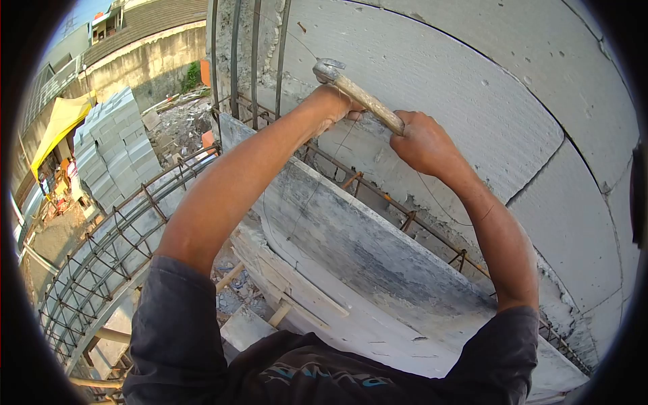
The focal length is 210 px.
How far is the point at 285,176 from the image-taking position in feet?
1.153

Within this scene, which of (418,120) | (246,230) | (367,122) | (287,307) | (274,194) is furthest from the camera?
(287,307)

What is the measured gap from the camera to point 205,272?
18.5 cm

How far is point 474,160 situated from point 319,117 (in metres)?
0.260

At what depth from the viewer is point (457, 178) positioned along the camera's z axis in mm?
217

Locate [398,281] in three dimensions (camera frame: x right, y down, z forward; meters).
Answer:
(0.121, 0.149, 0.328)

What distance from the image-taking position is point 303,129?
261 millimetres

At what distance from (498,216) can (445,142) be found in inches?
4.68

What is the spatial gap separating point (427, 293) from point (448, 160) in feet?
0.737

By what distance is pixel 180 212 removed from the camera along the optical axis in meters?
0.166

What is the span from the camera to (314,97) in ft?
0.897

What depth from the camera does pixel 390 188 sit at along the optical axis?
1.397 feet

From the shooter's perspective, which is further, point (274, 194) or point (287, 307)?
point (287, 307)

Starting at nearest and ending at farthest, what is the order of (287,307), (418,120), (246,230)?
(418,120) → (246,230) → (287,307)

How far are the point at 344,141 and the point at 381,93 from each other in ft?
0.429

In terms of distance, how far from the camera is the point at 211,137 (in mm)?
731

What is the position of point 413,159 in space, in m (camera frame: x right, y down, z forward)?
(0.111, -0.049, 0.253)

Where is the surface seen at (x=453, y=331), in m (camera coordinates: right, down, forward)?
(0.263, 0.284, 0.309)

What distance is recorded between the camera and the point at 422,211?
1.374 feet

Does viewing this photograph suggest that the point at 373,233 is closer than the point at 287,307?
Yes

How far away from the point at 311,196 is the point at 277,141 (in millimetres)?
126

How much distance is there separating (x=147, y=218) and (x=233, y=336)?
970 millimetres

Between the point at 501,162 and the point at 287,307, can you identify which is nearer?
the point at 501,162
